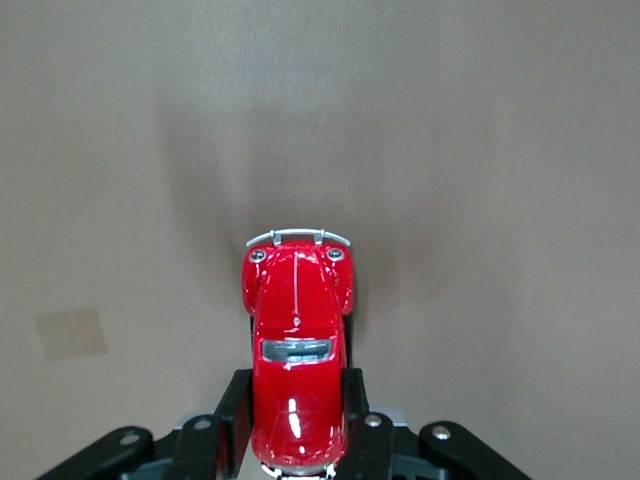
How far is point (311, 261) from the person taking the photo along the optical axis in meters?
0.145

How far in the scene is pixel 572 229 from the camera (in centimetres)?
16.8

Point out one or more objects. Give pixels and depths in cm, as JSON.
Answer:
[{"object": "toy", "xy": [296, 300], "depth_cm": 14.1}]

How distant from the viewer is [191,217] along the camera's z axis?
16.6 centimetres

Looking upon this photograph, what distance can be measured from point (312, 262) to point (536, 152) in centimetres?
10.6

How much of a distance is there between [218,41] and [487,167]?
0.401ft

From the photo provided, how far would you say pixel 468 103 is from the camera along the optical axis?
0.522 feet

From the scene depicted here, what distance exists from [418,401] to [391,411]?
0.058 ft

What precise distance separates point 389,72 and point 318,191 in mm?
56

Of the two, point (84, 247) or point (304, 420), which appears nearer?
point (304, 420)

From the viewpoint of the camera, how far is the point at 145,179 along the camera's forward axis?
0.164m

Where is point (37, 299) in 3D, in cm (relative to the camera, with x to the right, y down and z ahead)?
(-12.8, 2.5, 17.2)

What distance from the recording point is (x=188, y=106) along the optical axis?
0.521ft

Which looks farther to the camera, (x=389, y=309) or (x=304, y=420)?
(x=389, y=309)

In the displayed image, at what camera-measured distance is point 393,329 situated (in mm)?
175

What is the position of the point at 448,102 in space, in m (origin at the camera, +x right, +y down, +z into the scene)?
(0.052, -0.058, 0.159)

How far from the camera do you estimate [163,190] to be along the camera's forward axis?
6.47 inches

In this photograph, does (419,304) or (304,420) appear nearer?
(304,420)
